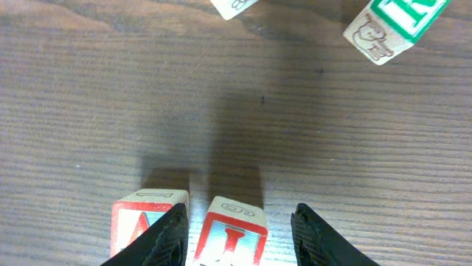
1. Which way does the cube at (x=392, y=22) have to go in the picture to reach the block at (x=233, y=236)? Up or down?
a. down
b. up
a. down
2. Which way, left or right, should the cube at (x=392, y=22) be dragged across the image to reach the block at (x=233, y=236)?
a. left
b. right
a. left
